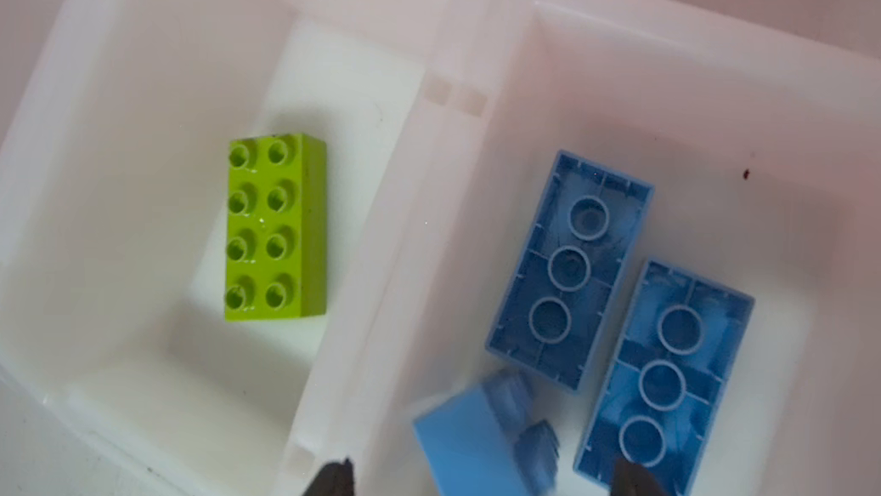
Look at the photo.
Question: The lime green lego seen at (276,166) stays put; if you carried the blue lego seen at (689,315) there, would you move it right or left across the image?
Answer: left

Question: Toward the blue lego seen at (689,315), does the lime green lego seen at (276,166) need to move up or down in the image?
Answer: down

Question: If the gripper moves 22 centimetres forward, will its fingertips overshoot the lime green lego seen at (276,166)? Write 1 for yes and 0 for no.
Answer: 1

Question: Does a forward move of 3 centimetres take the gripper's fingertips past the blue lego seen at (689,315)? Write 1 for yes and 0 for no.
Answer: 0

